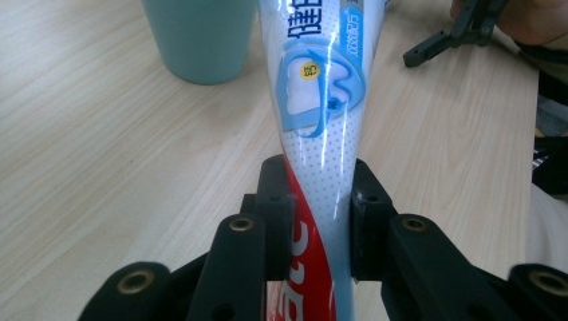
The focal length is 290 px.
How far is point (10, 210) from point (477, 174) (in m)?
0.337

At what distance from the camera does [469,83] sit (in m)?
0.312

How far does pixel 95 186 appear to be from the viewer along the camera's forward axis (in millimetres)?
180

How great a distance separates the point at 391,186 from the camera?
8.97 inches

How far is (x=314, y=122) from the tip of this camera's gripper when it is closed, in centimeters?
3.4

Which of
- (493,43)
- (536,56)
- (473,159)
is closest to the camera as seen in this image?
(473,159)

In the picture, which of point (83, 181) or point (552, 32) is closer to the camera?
point (83, 181)

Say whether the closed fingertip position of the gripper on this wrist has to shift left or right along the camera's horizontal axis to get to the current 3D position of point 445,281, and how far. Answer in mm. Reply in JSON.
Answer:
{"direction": "right", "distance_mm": 20}

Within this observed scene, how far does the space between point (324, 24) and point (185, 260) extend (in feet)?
0.491

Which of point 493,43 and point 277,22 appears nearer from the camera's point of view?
point 277,22

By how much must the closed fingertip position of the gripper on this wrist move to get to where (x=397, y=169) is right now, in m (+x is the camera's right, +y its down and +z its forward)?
(0.083, -0.001, 0.123)

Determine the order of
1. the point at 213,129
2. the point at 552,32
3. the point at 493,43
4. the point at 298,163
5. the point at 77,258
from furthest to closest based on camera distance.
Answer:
the point at 493,43, the point at 552,32, the point at 213,129, the point at 77,258, the point at 298,163

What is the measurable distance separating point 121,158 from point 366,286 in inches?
7.16

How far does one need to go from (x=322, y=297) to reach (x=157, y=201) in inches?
5.44

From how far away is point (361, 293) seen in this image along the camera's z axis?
185 millimetres

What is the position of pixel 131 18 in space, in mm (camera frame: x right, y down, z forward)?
(-134, -126, 254)

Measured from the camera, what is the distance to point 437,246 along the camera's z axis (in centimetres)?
6.3

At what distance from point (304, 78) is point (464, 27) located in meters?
0.251

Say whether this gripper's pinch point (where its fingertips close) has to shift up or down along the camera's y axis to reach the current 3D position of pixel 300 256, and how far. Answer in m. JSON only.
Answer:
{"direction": "down", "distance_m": 0.020}

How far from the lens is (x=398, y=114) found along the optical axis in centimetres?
26.7

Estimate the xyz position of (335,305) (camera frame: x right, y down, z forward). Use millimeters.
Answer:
(15, 41, 82)

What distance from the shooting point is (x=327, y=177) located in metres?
0.084

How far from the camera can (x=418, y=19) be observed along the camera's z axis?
13.93 inches

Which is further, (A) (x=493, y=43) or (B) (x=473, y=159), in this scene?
(A) (x=493, y=43)

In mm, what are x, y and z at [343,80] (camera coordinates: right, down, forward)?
(17, -23, 85)

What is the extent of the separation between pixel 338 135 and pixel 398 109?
0.692ft

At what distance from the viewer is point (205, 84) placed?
23.5 cm
